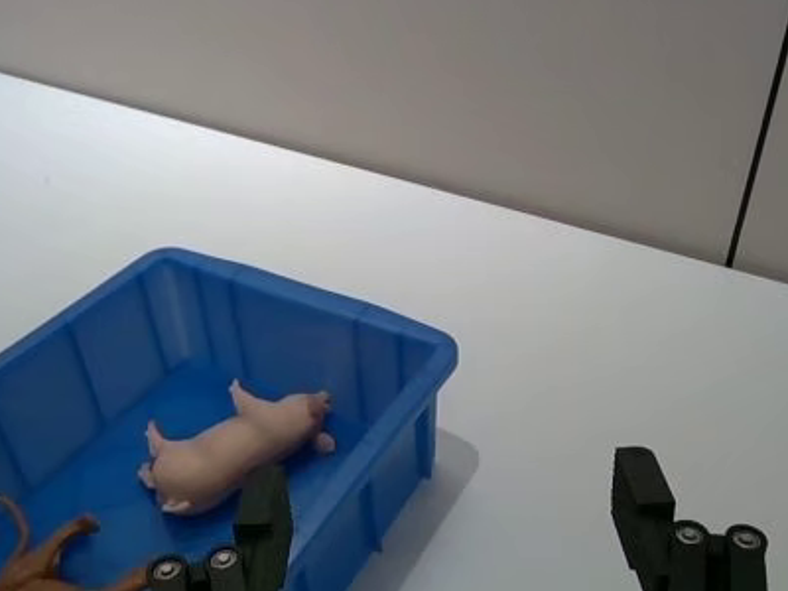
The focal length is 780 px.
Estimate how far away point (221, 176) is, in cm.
63.2
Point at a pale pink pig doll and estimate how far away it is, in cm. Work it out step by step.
Location: (197, 471)
Opposite edges: (144, 482), (327, 395)
Span in the image = √((327 − 144)² + (482 − 395)²) = 203 px
Real span ≈ 9.4 cm
Distance from the camera = focal length × real span / span in the image = 780 × 9.4 / 203 = 36.1 cm
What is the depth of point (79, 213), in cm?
58.8
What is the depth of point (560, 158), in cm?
55.9
